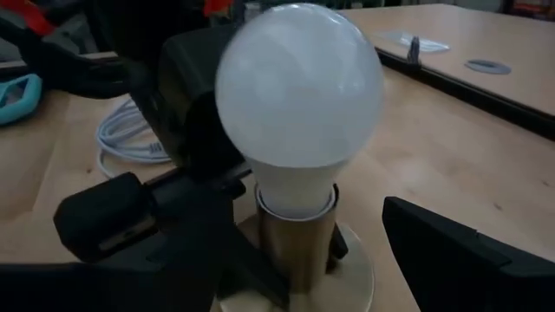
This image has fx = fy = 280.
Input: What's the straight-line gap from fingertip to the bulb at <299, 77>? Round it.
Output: 5 cm
